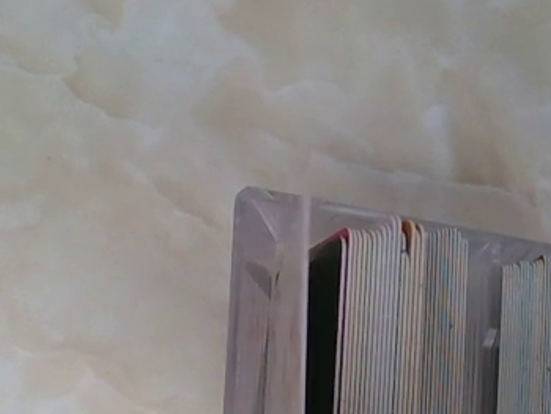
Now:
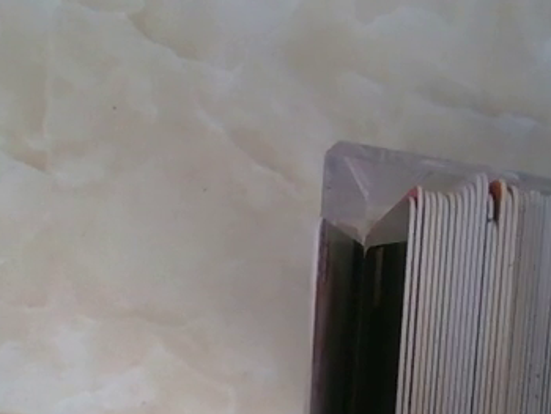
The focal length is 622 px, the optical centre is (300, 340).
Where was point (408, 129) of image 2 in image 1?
[314, 182]
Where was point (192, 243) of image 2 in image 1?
[120, 280]
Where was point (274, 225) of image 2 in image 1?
[196, 264]
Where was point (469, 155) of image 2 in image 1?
[367, 204]
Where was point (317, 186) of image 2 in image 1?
[234, 230]
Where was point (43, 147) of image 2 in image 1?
out of view
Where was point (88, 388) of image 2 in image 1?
out of view
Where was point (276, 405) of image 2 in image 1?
out of view
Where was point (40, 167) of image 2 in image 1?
out of view
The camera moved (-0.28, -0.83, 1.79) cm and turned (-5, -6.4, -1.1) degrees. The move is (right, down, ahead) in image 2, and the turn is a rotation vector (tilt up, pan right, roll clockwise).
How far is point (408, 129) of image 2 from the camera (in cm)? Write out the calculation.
Match in image 1: (314, 182)
Lens distortion: small
Without the rotation = (314, 182) rotated by (5, 6.4, 1.1) degrees = (389, 122)
Parallax in x = 389 − 408 = -19 px
Pixels from centre = 389 − 300 = 89 px
Depth = (focal length × move right − pixels from centre × move ahead) ÷ parallax = (622 × (-0.28) − 89 × 1.79) ÷ (-19) = (-174.16 − 159.31) ÷ (-19) = -333.47 ÷ (-19) = 17.6 cm
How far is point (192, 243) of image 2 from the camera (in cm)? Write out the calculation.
Match in image 1: (120, 280)
Lens distortion: small
Without the rotation = (120, 280) rotated by (5, 6.4, 1.1) degrees = (193, 224)
Parallax in y = 224 − 243 = -19 px
Pixels from centre = 224 − 340 = -116 px
Depth = (focal length × move down − pixels from centre × move ahead) ÷ parallax = (622 × (-0.83) − (-116) × 1.79) ÷ (-19) = (-516.26 − (-207.64)) ÷ (-19) = -308.62 ÷ (-19) = 16.2 cm
